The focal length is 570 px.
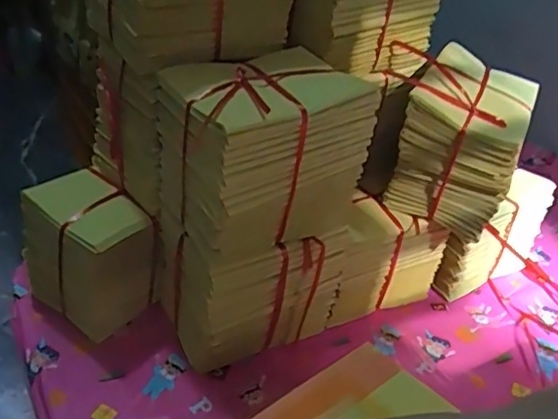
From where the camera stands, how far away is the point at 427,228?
657mm

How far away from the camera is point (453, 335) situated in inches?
27.32

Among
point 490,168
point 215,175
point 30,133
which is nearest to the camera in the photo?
point 215,175

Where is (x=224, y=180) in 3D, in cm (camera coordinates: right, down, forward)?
(-4.3, -2.3, 45.2)

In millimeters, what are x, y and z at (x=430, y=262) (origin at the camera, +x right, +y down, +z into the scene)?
(187, 66, 705)

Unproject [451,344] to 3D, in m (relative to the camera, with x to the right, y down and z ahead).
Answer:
(0.205, 0.161, 0.681)

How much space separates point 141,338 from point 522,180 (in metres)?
0.509

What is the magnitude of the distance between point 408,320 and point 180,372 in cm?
28.9

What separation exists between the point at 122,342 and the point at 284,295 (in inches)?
7.53

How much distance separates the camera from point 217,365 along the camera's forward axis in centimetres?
60.8

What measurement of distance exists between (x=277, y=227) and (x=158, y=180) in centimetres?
13.9

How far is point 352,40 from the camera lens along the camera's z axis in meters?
0.569

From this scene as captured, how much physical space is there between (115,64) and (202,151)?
15.7 centimetres

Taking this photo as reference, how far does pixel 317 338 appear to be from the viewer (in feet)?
2.170

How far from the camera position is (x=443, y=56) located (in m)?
0.647

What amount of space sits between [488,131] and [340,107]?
0.585 feet

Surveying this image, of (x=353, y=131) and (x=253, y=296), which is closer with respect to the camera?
(x=353, y=131)

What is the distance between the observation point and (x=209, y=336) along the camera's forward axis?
1.843ft

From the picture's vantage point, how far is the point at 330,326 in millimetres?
678

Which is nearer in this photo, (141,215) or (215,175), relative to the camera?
(215,175)

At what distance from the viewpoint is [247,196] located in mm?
477

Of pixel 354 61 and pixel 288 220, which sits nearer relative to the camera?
pixel 288 220

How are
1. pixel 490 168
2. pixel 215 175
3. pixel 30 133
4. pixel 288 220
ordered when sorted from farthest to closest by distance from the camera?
pixel 30 133 > pixel 490 168 > pixel 288 220 > pixel 215 175
